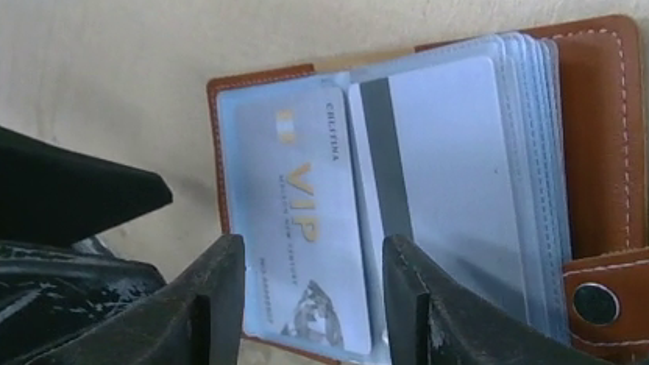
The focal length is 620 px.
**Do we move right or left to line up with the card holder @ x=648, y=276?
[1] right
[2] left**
1

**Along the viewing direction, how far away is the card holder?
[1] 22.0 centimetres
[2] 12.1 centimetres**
2

